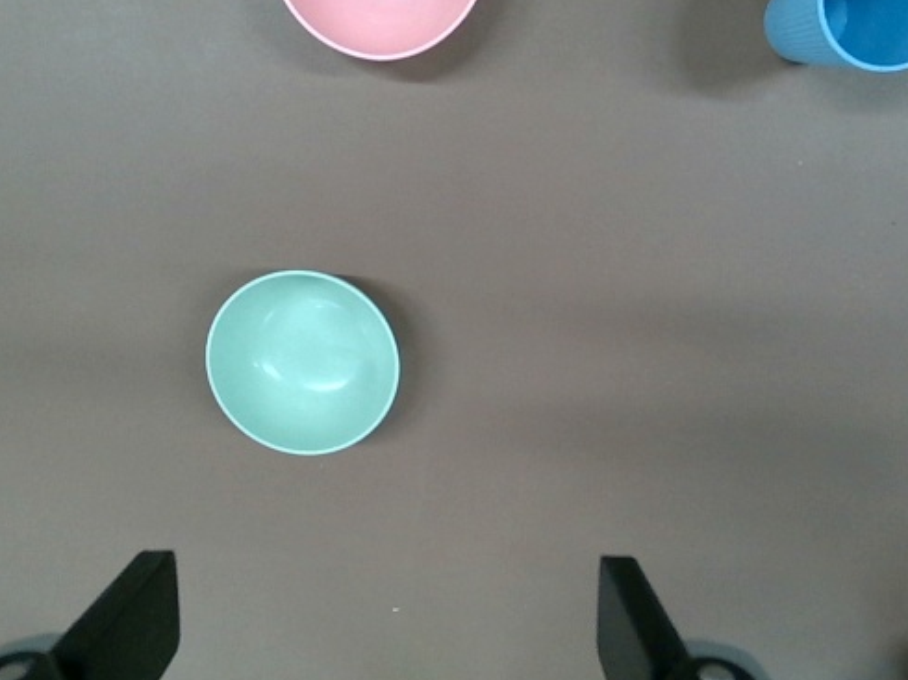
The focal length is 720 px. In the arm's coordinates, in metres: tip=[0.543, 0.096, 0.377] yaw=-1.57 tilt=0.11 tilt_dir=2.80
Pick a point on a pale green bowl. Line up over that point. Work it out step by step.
Pale green bowl: pixel (302, 358)
Going straight down, the gripper lands at: (441, 278)
Offset right in the image ≈ -0.105 m
Offset up in the image ≈ -0.061 m
Image right, in the arm's axes = (cos(yaw), sin(yaw)) = (cos(-1.57), sin(-1.57)) = (0.001, -1.000)
Image up, in the arm's axes = (-sin(yaw), cos(yaw)) = (1.000, 0.001)
Move = offset right × image right + offset up × image up = -0.105 × (0.001, -1.000) + (-0.061) × (1.000, 0.001) = (-0.061, 0.105) m
New position = tip + move = (0.543, 0.096) + (-0.061, 0.105) = (0.482, 0.201) m
Distance to move = √((-0.061)² + 0.105²) = 0.121 m
Already lined up (within 0.02 m)? 0.121 ≥ 0.02, so no
